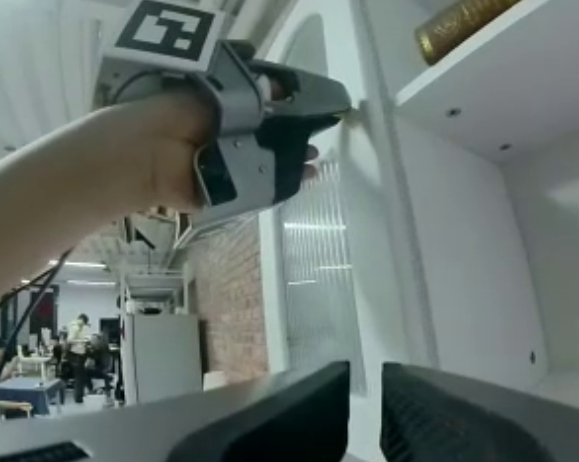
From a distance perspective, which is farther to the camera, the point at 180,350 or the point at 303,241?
the point at 180,350

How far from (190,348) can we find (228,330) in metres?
0.69

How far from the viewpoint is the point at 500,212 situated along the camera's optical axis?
1.029 ft

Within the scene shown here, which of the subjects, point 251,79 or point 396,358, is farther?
point 396,358

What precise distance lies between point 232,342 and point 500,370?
1696mm

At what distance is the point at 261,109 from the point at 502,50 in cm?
19.2

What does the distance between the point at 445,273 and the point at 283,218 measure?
25.1 cm

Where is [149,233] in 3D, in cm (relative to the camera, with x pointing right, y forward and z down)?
(-167.6, 358.2, 4.0)

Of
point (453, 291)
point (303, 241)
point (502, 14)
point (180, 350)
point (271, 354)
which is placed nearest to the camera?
point (502, 14)

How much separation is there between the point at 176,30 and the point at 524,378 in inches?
17.50

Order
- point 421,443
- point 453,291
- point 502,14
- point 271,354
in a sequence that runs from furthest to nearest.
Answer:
point 271,354, point 453,291, point 502,14, point 421,443

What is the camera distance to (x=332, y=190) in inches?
12.22

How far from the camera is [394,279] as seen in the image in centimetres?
21.9

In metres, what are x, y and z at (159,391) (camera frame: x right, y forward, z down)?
(-1.001, 2.086, 1.167)

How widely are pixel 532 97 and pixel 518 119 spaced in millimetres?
40

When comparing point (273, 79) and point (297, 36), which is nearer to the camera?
point (273, 79)

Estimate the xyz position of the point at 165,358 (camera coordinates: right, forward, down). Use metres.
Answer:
(-0.960, 2.187, 0.942)

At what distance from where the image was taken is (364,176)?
259 mm

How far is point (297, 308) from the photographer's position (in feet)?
1.24

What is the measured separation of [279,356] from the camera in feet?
1.34

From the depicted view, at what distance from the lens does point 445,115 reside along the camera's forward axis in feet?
0.85

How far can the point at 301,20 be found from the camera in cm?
43.1

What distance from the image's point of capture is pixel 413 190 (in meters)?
0.24
